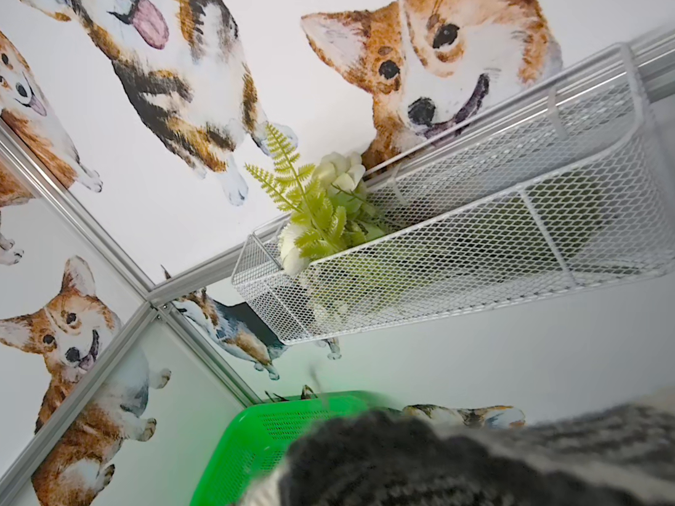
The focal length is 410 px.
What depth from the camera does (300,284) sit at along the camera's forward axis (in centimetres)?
44.6

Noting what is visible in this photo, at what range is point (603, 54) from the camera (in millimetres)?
368

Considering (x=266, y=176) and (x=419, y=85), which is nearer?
(x=266, y=176)

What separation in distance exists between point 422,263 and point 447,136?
0.143 metres

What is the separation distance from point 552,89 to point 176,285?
619 mm

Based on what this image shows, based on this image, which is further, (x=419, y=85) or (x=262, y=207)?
(x=262, y=207)

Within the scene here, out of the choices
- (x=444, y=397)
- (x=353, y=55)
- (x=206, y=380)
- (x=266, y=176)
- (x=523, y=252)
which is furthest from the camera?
(x=206, y=380)

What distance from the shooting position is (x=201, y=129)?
55.0 centimetres

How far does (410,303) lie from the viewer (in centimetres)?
42.2

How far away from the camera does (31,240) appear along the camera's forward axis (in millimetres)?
674

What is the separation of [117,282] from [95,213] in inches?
5.43

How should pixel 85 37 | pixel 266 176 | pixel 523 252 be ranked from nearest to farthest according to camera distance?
1. pixel 523 252
2. pixel 266 176
3. pixel 85 37

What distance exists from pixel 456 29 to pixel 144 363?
74.1 centimetres

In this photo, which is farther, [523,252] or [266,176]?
[266,176]

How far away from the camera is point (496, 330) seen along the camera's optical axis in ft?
1.923

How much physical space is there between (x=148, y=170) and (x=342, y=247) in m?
0.393

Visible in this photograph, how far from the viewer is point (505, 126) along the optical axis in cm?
41.0

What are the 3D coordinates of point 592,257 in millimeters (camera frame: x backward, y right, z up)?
(-339, 175, -6)

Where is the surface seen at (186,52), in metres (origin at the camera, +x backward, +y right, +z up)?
(-0.492, -0.184, 0.223)

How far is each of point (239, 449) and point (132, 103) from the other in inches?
27.12

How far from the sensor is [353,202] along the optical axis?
43.0 centimetres

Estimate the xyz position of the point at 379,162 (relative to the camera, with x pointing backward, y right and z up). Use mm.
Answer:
(-497, 41, 93)

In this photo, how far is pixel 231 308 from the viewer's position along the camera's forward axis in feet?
2.532
